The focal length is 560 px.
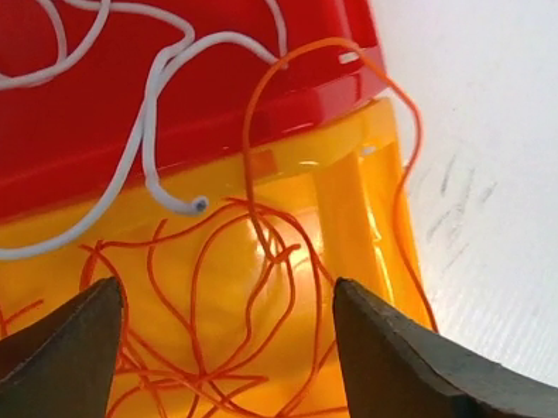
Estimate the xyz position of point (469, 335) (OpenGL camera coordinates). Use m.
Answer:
(0.085, -0.057, -0.253)

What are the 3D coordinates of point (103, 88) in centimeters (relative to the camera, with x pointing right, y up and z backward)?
(-6.4, 4.4, -19.9)

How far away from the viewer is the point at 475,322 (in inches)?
9.95

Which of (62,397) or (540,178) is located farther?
(540,178)

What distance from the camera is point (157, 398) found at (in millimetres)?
222

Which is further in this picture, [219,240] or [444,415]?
[219,240]

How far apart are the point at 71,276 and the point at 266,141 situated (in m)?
0.109

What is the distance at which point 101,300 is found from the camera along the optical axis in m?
0.122

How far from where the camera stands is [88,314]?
0.110 meters

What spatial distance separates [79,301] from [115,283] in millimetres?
16

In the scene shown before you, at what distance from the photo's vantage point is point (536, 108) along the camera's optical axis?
0.790 ft

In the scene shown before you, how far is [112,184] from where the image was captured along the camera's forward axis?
5.02 inches

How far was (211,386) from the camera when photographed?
0.224 meters

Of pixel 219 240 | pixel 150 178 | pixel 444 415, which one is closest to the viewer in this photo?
pixel 444 415

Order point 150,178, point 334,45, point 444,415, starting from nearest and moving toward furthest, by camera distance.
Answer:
1. point 444,415
2. point 150,178
3. point 334,45

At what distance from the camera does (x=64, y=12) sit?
0.190 metres

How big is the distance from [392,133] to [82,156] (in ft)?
0.343

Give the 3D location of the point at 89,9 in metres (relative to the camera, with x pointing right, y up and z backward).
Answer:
(-0.067, 0.070, -0.192)

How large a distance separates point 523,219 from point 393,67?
0.089 meters

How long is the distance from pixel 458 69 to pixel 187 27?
0.361 feet

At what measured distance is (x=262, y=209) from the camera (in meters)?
0.214

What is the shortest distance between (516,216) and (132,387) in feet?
0.585
